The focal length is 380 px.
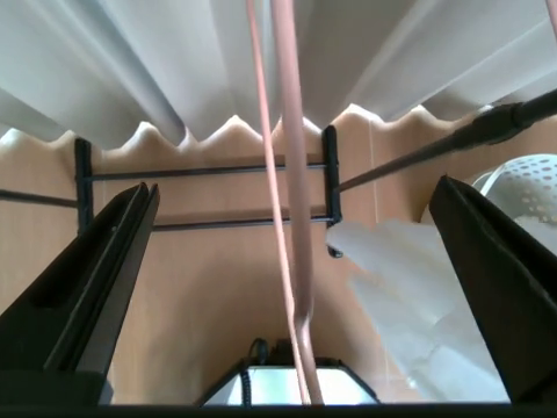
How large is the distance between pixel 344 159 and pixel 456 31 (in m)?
0.542

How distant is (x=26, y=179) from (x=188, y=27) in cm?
85.5

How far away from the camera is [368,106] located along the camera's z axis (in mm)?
1152

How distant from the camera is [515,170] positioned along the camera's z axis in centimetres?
102.9

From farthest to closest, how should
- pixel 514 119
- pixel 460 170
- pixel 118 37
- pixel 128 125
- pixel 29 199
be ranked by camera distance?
pixel 460 170, pixel 128 125, pixel 29 199, pixel 118 37, pixel 514 119

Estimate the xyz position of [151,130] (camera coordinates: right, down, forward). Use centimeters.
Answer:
(-38.9, -24.1, 115.0)

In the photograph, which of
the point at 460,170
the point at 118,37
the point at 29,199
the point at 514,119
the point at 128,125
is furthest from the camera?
the point at 460,170

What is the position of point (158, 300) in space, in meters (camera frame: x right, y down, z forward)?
(-0.359, 0.272, 1.123)

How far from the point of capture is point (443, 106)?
3.673 feet

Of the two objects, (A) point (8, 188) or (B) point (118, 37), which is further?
(A) point (8, 188)

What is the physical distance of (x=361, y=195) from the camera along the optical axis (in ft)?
3.890

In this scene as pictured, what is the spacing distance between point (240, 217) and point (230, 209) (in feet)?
0.132

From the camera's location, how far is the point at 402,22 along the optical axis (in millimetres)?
551

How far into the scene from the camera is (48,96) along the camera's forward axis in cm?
71.8

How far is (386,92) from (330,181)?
0.977 feet

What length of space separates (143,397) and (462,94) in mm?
1240

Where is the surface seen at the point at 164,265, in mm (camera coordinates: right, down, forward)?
(-343, 168, 1130)

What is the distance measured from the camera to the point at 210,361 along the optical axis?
1122 mm

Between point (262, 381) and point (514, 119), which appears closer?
point (514, 119)

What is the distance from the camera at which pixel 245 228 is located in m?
1.155

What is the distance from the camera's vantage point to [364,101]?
1133mm

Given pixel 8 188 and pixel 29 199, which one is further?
pixel 8 188

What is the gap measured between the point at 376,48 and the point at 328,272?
702 millimetres
